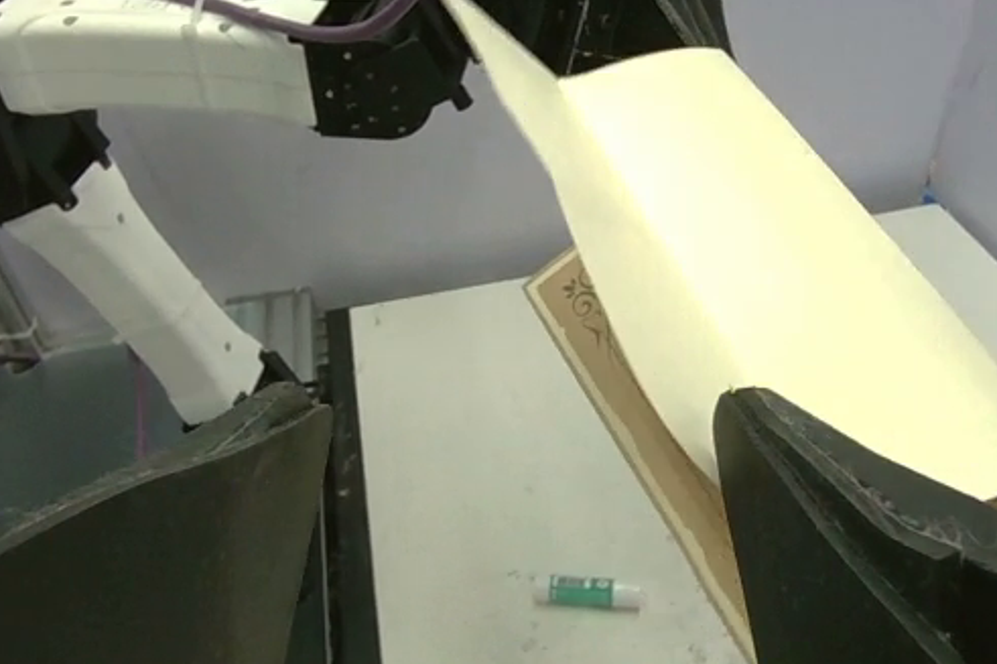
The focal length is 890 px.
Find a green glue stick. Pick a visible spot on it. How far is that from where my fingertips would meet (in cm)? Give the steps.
Where the fingertips would meet: pixel (515, 407), depth ≈ 14.9 cm
Green glue stick: pixel (585, 593), depth ≈ 66.8 cm
Ahead = object depth - fingertip depth = 66.8 - 14.9 = 51.9 cm
Right of the fingertips ≈ 4.2 cm
Down from the fingertips ≈ 20.5 cm
Straight-line distance = √(ahead² + right² + down²) = √(51.9² + 4.2² + 20.5²) = 56.0 cm
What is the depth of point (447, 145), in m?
0.90
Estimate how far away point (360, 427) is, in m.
0.83
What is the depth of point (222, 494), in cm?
10.3
